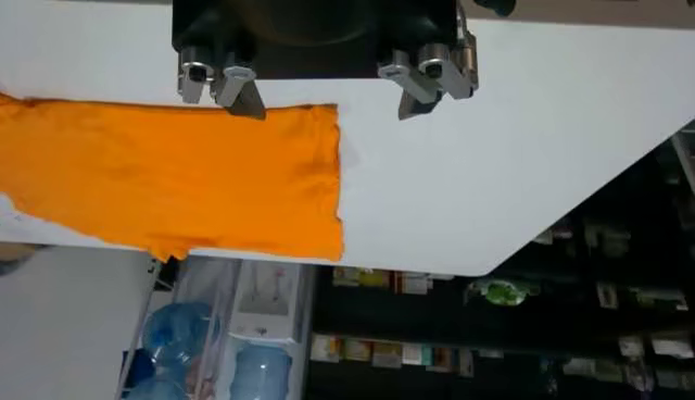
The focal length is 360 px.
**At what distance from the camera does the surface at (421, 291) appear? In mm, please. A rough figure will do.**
1929

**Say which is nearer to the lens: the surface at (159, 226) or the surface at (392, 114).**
surface at (392, 114)

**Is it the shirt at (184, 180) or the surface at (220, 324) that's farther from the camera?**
surface at (220, 324)

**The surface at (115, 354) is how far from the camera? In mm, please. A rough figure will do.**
1904

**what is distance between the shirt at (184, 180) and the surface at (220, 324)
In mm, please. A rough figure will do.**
1632

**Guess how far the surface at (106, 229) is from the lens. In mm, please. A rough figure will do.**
658

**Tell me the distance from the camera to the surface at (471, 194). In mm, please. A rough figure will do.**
445

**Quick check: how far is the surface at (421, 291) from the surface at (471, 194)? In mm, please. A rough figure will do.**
1593

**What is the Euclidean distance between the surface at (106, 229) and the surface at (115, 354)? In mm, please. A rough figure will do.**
1674

